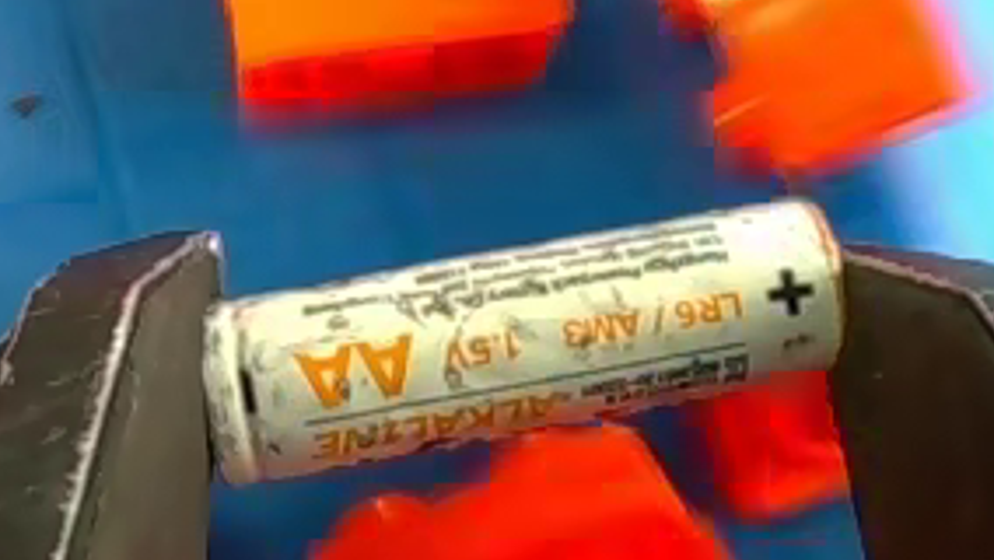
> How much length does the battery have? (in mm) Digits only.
46
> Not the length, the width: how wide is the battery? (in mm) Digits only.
13
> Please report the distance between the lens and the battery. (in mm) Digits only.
97
